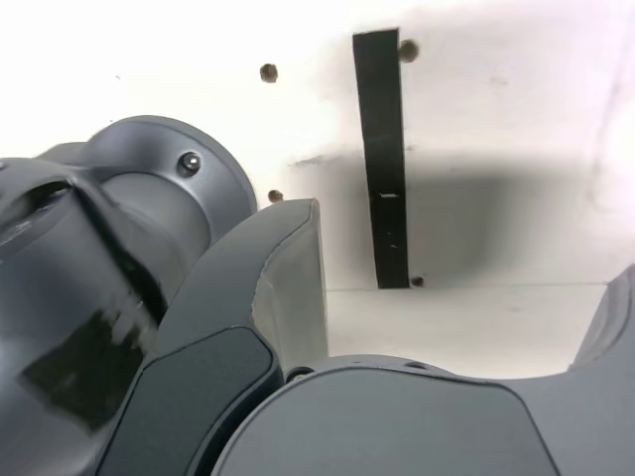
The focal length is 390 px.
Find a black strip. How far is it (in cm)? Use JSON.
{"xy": [382, 159], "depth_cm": 20.0}
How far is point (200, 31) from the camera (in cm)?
17.4
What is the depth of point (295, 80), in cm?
18.2
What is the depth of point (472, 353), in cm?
27.7
